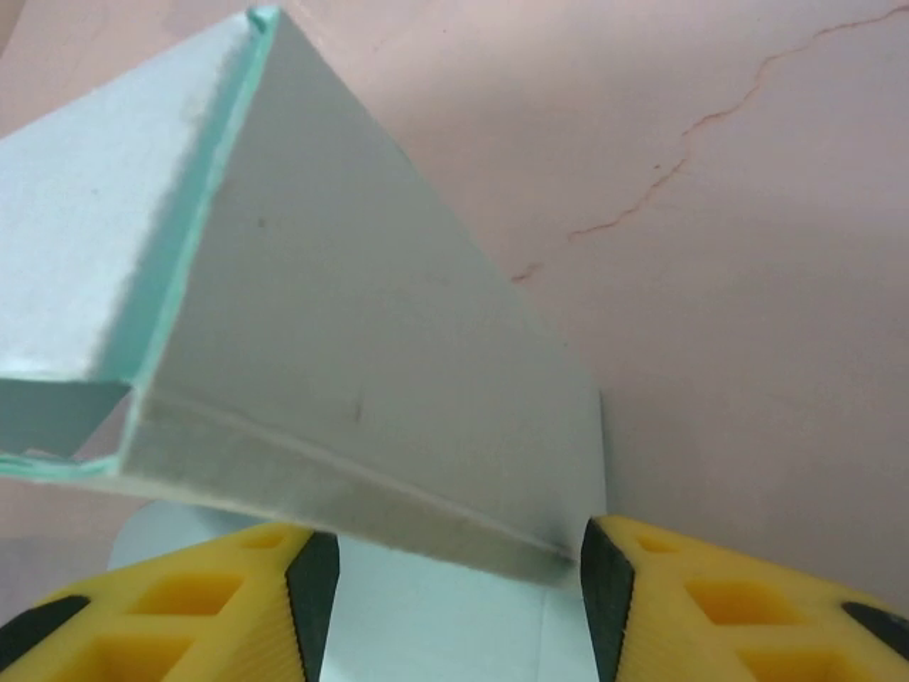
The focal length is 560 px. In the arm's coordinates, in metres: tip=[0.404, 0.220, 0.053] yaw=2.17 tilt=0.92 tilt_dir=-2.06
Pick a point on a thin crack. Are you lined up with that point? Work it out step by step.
Thin crack: at (682, 142)
Where the gripper would land, going straight down: (546, 537)
Gap right in the picture ≈ 0.040 m
Gap up in the picture ≈ 0.088 m
Picture right, in the arm's axes = (cos(yaw), sin(yaw)) = (cos(2.17), sin(2.17)) = (-0.564, 0.826)
Picture up, in the arm's axes = (-sin(yaw), cos(yaw)) = (-0.826, -0.564)
Move = gap right × picture right + gap up × picture up = 0.040 × (-0.564, 0.826) + 0.088 × (-0.826, -0.564) = (-0.095, -0.017) m
New position = tip + move = (0.404, 0.220) + (-0.095, -0.017) = (0.309, 0.203) m
Distance to move = √((-0.095)² + (-0.017)²) = 0.097 m
Lined up (within 0.02 m)? 0.097 ≥ 0.02, so no
